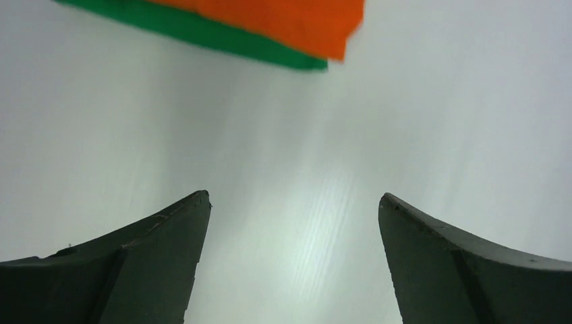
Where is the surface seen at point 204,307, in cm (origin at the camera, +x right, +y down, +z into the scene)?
(-9.1, 15.4, 30.6)

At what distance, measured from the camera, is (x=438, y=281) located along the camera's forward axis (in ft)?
0.283

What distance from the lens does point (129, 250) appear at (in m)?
0.078

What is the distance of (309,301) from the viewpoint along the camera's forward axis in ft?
1.089

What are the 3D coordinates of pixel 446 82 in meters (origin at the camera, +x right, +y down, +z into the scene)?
(0.183, -0.094, 0.341)

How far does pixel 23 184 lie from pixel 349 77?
12.87 inches

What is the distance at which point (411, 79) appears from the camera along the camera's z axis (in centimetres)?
33.1

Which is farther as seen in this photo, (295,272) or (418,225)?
(295,272)

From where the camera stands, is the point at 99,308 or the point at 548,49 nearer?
the point at 99,308

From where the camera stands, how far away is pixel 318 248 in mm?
327

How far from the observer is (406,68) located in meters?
0.328

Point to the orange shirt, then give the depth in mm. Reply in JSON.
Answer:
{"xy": [270, 19], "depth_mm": 273}

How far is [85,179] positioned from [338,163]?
0.820 feet

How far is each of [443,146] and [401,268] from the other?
279 mm

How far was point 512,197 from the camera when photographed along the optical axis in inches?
15.04

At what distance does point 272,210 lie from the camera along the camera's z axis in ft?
1.019

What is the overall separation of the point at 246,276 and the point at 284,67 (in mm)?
223

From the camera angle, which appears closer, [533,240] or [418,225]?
[418,225]
